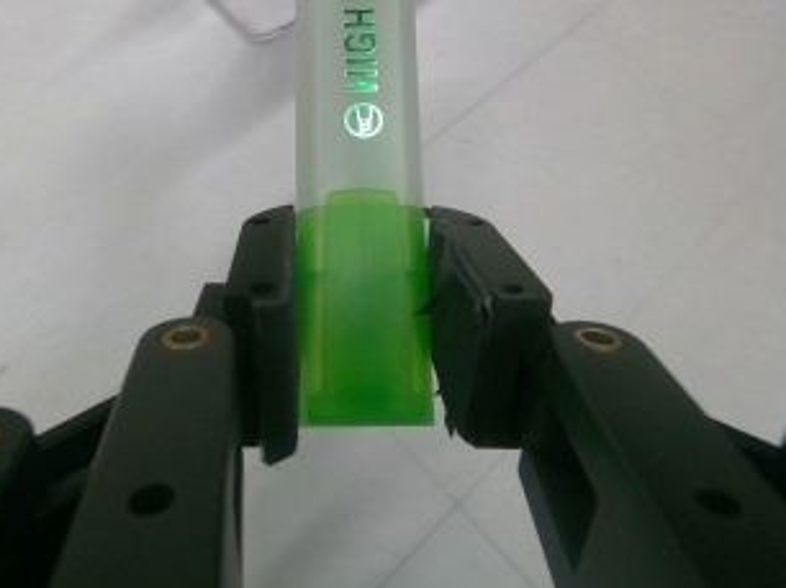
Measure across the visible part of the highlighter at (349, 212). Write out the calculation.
True span ≈ 2.2 cm
Edge pixels: (296, 214), (422, 211)
Apparent span = √((422 − 296)² + (214 − 211)²) = 126 px
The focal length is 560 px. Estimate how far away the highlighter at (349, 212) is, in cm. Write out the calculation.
Distance from the camera = focal length × true span / apparent span = 560 × 2.2 / 126 = 9.8 cm
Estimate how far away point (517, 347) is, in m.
0.079
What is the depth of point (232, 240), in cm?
18.5
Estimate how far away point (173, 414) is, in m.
0.063
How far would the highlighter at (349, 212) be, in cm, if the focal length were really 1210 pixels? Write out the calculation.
Distance from the camera = focal length × true span / apparent span = 1210 × 2.2 / 126 = 21.1 cm
